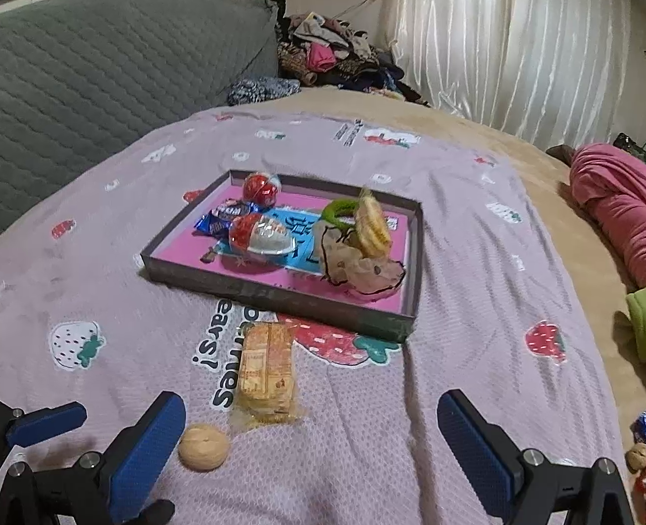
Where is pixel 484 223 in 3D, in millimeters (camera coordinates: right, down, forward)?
(263, -71, 447)

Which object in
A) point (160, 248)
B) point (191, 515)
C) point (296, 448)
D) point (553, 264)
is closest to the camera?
point (191, 515)

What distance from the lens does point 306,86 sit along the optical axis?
1558 mm

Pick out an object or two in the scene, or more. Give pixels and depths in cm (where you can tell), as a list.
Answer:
- cracker pack (267, 373): 20.7 cm
- tray (277, 296): 28.6 cm
- grey quilted headboard (43, 82)

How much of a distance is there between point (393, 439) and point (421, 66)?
2.551 meters

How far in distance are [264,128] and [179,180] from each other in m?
0.319

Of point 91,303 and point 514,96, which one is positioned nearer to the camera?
point 91,303

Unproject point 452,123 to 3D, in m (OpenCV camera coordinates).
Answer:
(0.563, -0.627, 1.152)

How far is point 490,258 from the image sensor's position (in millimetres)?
385

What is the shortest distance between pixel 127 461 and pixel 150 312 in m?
0.254

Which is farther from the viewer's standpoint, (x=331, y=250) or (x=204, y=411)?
(x=331, y=250)

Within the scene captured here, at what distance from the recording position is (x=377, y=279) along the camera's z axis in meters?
0.294

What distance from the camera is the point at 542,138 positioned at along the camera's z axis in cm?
203.5

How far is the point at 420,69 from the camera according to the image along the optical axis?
196.8 cm

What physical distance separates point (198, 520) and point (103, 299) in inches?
10.24

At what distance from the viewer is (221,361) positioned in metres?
0.245

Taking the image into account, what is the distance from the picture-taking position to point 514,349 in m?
0.264

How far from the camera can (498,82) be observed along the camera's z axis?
1861 millimetres
